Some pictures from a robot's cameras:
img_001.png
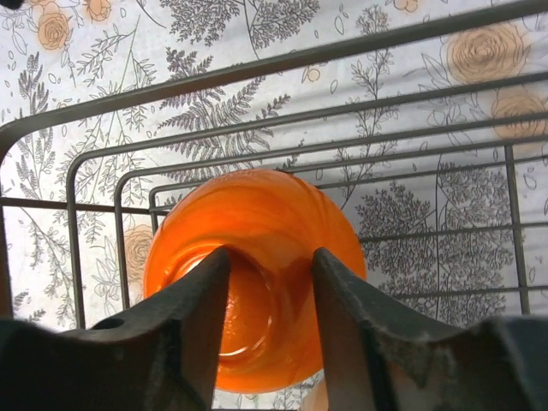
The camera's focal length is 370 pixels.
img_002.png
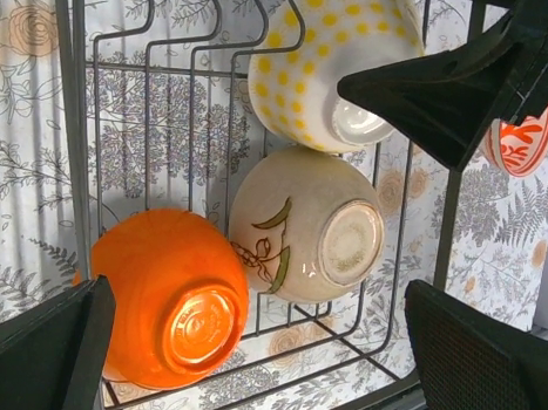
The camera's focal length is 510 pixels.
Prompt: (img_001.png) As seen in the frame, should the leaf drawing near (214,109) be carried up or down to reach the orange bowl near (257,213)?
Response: down

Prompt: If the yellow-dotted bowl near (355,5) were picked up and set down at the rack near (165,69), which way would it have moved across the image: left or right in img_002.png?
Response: left

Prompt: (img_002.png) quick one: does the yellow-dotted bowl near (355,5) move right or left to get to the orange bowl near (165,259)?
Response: left

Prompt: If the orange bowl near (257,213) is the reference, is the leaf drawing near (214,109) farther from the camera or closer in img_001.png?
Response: farther

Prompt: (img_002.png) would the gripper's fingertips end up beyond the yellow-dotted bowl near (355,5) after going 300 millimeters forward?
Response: yes

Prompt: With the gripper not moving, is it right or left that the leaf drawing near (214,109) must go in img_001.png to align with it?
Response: right

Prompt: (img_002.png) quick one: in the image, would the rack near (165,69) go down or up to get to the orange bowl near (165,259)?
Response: down

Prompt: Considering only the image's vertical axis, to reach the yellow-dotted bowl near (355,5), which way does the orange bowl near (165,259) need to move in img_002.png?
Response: up

